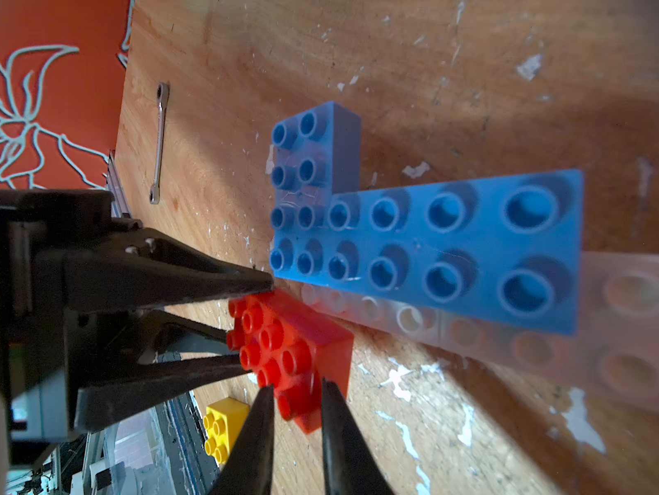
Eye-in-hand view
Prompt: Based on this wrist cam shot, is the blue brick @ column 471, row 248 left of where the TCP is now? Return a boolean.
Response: False

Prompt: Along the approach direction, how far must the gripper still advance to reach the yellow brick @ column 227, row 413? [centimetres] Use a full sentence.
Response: Depth-wise, along the approach, the yellow brick @ column 227, row 413 lies in front of the fingers by 6.5 centimetres.

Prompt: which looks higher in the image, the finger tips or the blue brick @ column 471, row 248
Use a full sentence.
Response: The blue brick @ column 471, row 248 is higher in the image.

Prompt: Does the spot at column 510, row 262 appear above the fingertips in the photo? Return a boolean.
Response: True.

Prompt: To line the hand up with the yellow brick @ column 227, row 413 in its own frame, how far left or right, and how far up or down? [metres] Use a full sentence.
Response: To center the yellow brick @ column 227, row 413 on the tool axis, the gripper moves 0.052 metres to the left and 0.105 metres down.

